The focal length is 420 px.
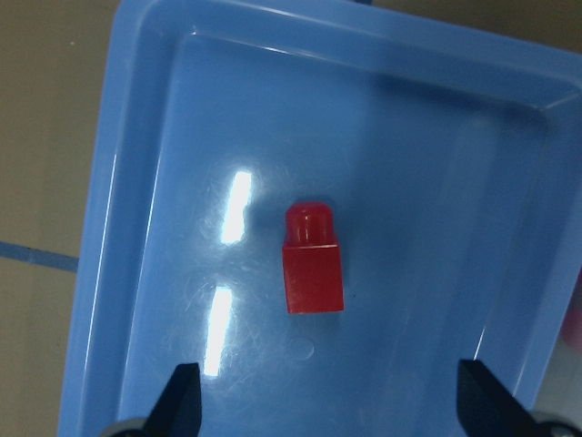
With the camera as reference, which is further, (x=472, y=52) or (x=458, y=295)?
(x=458, y=295)

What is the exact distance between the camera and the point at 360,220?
0.731 ft

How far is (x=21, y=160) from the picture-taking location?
0.22 m

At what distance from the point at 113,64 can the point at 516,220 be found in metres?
0.21

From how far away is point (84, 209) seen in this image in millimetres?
226

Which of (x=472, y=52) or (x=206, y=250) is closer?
(x=472, y=52)

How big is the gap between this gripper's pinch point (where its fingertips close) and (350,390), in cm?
9.1

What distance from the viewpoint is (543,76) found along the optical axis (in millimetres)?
184

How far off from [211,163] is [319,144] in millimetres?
57

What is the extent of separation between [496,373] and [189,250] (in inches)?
7.14

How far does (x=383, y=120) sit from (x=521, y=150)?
7.1 centimetres

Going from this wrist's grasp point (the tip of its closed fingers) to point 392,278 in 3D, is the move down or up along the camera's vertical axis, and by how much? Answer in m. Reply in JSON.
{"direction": "up", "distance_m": 0.026}

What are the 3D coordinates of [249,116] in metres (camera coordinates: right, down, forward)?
(-0.022, -0.053, 0.215)

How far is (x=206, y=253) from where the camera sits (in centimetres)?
22.8

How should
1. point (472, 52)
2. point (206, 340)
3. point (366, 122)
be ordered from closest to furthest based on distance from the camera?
1. point (472, 52)
2. point (366, 122)
3. point (206, 340)

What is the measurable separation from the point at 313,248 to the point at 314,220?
0.02 meters

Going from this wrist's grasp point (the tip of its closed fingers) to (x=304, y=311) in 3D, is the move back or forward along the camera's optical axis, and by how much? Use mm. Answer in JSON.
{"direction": "forward", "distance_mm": 42}

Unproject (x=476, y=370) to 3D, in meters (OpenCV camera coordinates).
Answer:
(0.058, 0.048, 0.135)

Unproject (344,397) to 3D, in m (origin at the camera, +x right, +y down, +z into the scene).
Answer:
(0.029, 0.101, 0.241)

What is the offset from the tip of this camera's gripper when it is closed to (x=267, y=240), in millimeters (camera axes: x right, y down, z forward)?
(-26, -46, 66)

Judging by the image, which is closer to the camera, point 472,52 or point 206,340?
point 472,52

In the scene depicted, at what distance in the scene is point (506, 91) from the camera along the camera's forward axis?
200mm

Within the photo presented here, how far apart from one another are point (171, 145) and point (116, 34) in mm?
57

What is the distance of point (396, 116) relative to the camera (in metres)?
0.21

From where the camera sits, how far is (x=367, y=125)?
0.21 m

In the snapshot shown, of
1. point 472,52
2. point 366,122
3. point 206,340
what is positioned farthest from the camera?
point 206,340

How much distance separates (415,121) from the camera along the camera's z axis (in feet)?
0.70
